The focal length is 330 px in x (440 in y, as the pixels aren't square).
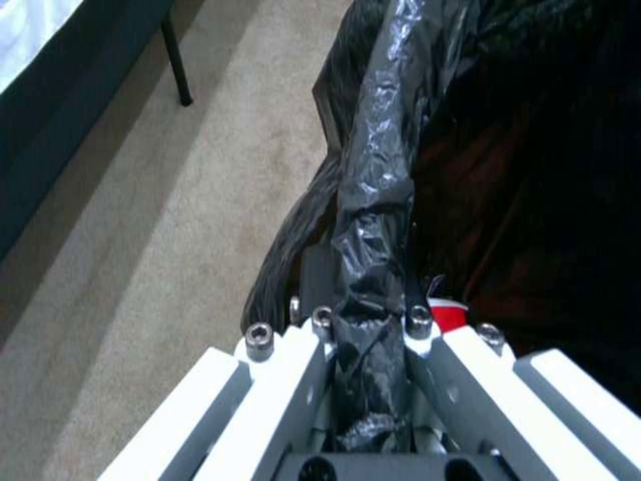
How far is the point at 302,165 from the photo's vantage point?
723mm

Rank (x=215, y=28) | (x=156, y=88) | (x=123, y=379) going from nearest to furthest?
1. (x=123, y=379)
2. (x=156, y=88)
3. (x=215, y=28)

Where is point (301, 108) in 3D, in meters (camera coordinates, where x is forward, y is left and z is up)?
(0.803, 0.046, 0.242)

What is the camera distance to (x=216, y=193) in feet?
2.206

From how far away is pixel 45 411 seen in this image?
47.8 cm

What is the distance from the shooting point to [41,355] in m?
0.512

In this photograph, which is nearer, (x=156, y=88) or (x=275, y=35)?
(x=156, y=88)

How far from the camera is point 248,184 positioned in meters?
0.689

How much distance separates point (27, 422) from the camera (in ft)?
1.543

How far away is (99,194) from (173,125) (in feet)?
0.631

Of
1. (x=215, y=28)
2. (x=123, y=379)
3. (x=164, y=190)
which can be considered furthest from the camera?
(x=215, y=28)

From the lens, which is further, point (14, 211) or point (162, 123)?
point (162, 123)

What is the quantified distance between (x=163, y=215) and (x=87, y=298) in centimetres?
16.8

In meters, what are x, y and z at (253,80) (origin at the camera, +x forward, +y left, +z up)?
(0.837, 0.171, 0.306)

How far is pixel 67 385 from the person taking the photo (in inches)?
19.51

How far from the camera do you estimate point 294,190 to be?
69.1 cm

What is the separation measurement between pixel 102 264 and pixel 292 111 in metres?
0.474

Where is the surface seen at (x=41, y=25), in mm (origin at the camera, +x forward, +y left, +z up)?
(317, 273, 157)

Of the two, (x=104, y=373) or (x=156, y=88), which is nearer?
(x=104, y=373)

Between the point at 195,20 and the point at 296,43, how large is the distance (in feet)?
0.976

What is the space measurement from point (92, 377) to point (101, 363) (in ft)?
0.058

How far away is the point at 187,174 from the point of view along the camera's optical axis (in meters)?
0.689

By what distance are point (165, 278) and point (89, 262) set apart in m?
0.141
